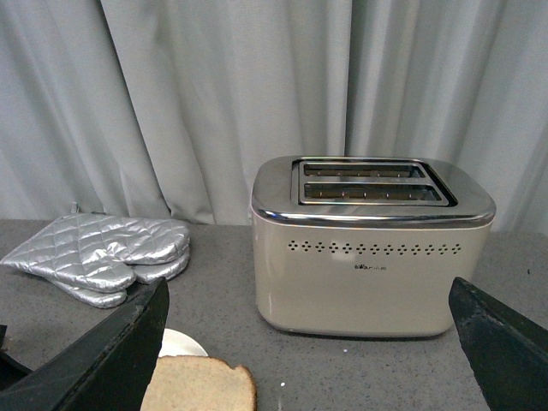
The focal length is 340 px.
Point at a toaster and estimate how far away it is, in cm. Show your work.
Location: (364, 241)
Endpoints: (253, 245), (481, 249)
Size in pixels = √((481 − 253)² + (249 − 245)²) = 228 px
Actual size ≈ 23.2 cm
Depth = focal length × actual size ÷ size in pixels = 340 × 23.2 ÷ 228 = 34.6 cm
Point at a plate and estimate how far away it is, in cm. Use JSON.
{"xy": [177, 342], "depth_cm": 40.2}
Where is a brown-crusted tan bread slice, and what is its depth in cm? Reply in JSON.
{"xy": [189, 383], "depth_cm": 35.0}
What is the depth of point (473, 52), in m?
0.471
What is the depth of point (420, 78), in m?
0.534
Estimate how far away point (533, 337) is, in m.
0.073
